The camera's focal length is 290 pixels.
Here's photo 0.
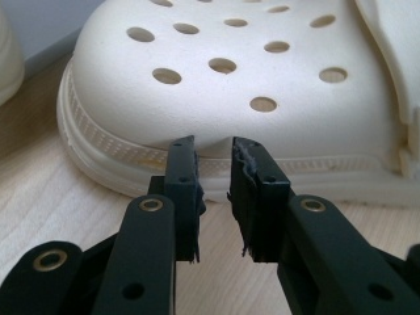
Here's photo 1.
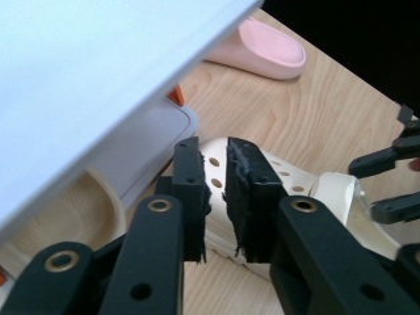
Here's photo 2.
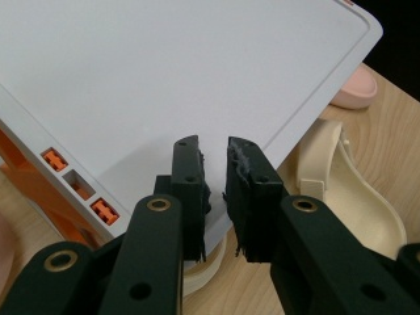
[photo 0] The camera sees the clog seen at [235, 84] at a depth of 11.4 centimetres.
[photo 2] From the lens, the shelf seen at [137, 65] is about 13.3 centimetres away.
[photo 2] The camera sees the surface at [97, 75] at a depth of 12.3 centimetres.
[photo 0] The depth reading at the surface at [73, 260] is 5.6 centimetres.
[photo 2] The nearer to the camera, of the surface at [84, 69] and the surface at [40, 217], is the surface at [84, 69].
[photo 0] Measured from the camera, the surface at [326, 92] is 11.3 centimetres away.
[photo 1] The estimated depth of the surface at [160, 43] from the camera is 13.4 centimetres.
